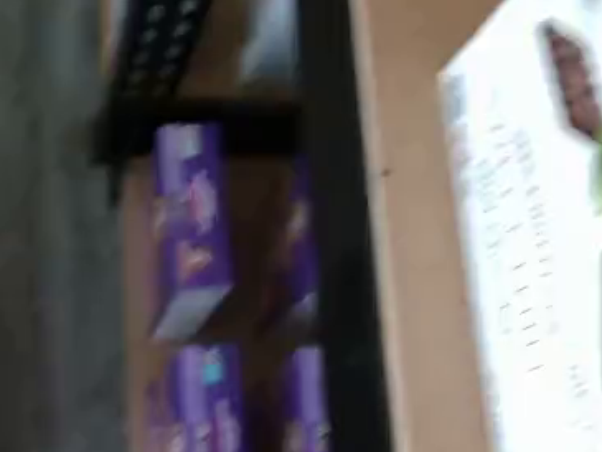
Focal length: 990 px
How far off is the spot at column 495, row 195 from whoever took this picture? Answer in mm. 307 millimetres.
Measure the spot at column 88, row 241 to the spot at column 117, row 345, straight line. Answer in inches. 4.6 inches.
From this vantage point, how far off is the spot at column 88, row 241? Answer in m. 1.047 metres.
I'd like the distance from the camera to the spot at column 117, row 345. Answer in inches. 40.2 inches.
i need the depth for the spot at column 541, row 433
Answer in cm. 28.3 centimetres.
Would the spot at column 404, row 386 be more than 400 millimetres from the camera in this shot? No.
